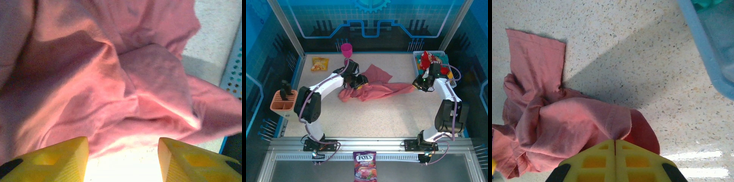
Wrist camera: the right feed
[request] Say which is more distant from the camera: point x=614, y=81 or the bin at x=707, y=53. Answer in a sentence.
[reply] Checking point x=614, y=81 against the bin at x=707, y=53, the farther from the camera turns out to be point x=614, y=81.
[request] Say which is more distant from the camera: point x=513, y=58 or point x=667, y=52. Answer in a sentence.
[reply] Checking point x=513, y=58 against point x=667, y=52, the farther from the camera turns out to be point x=513, y=58.
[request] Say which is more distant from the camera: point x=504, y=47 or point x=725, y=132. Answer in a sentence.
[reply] Checking point x=504, y=47 against point x=725, y=132, the farther from the camera turns out to be point x=504, y=47.
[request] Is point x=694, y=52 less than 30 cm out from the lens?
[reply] Yep.
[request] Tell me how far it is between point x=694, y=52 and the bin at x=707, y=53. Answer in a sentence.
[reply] The straight-line distance between point x=694, y=52 and the bin at x=707, y=53 is 8.3 cm.
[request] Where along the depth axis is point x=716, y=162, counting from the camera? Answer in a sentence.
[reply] The range from the camera to point x=716, y=162 is 16.3 cm.
